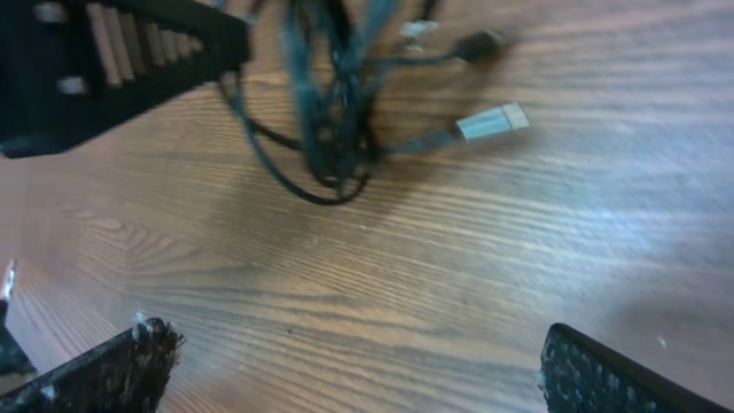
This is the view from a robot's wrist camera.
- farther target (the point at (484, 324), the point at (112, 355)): the point at (484, 324)
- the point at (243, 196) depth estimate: 32 cm
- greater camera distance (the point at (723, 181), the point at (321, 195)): the point at (321, 195)
